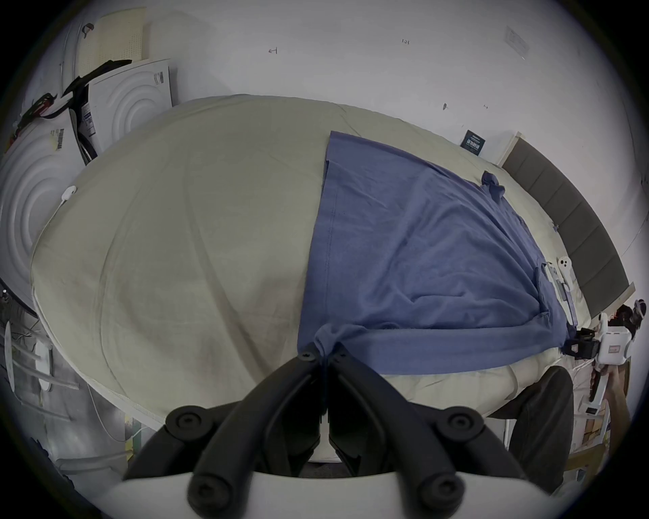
sensor-to-point at (342, 149) distance (inches) ... 13
the point at (177, 166) depth (from camera) (inches) ... 10
the point at (244, 272) distance to camera (inches) ... 7
foreground pick, the point at (392, 229) vs the point at (269, 279) ... point at (269, 279)
the point at (280, 232) depth estimate (inches) ... 8
estimated 3D distance, the point at (177, 166) to the point at (392, 229) (inches) ... 14
the point at (291, 218) depth (inches) ... 8
